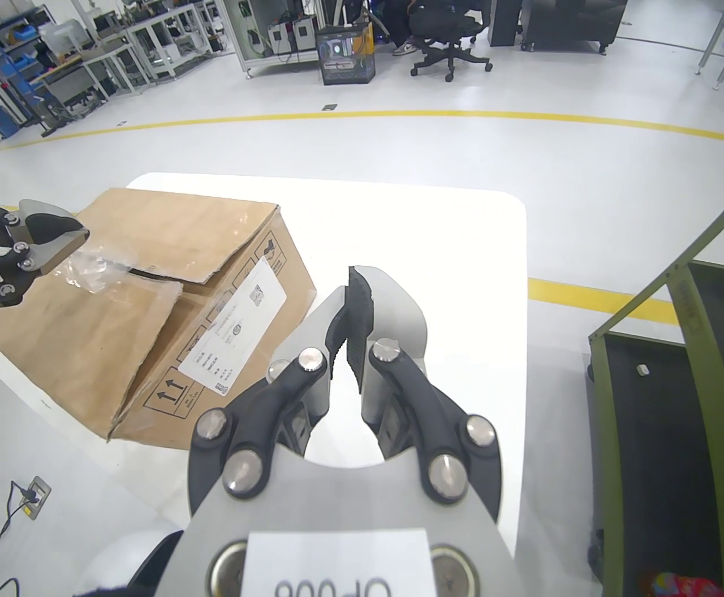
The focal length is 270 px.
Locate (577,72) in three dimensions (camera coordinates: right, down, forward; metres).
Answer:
(1.921, -1.832, 2.120)

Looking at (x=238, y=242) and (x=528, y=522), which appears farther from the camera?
(x=528, y=522)

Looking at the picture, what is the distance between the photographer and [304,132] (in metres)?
2.085

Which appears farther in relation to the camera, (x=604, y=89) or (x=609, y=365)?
(x=604, y=89)

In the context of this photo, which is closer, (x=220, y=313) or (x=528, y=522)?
(x=220, y=313)

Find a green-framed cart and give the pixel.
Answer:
(650, 396)

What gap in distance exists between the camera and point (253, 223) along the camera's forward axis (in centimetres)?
27.4

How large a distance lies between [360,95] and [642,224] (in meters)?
2.239

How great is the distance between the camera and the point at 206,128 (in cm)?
243.1

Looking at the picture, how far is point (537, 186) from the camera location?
1375mm

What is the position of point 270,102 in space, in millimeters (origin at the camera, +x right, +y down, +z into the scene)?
(-800, -1743, 2528)

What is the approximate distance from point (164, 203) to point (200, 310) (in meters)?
0.191

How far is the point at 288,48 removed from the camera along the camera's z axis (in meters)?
2.783

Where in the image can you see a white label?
[237,322]

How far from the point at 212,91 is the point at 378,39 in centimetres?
202.4

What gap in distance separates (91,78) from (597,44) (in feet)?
21.536

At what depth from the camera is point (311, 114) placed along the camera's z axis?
224.7 cm

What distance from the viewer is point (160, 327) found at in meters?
0.205

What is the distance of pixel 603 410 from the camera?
649mm
